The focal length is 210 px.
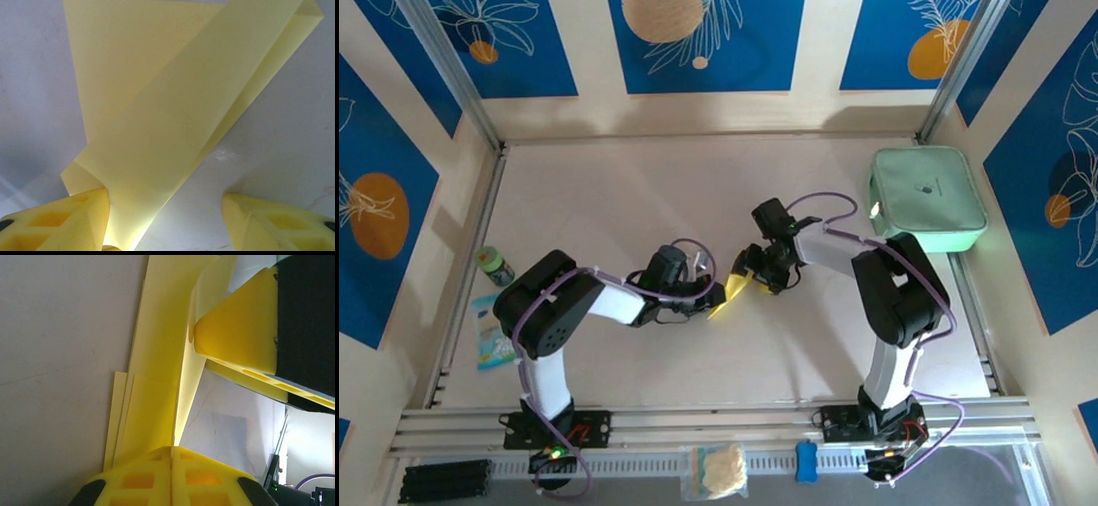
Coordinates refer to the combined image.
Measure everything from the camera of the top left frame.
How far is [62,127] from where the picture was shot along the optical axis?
0.374 feet

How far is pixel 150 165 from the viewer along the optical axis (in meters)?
0.090

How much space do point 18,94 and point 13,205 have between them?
148 millimetres

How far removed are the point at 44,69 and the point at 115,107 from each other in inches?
1.67

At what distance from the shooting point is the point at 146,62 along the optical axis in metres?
0.074

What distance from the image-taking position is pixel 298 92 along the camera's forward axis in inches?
2.37

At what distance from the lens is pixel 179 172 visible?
89mm

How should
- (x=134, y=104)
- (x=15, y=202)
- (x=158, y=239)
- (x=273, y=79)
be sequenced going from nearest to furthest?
(x=273, y=79) < (x=134, y=104) < (x=158, y=239) < (x=15, y=202)

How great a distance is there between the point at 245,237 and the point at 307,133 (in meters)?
0.043

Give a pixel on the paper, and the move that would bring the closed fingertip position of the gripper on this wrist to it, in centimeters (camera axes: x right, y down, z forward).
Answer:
[157,104], offset (-0.5, -4.1, -1.7)

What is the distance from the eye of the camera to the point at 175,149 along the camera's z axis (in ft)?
0.270

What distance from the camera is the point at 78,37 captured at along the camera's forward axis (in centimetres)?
8.2

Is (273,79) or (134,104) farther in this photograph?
(134,104)

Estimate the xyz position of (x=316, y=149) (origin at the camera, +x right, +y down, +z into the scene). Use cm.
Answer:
(4.8, 0.8, 6.5)

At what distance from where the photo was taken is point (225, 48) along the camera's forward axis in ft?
0.200

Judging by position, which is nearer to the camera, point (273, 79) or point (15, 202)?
point (273, 79)

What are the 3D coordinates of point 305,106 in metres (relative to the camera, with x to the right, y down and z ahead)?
(0.042, -0.006, 0.061)

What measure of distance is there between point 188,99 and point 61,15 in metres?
0.061
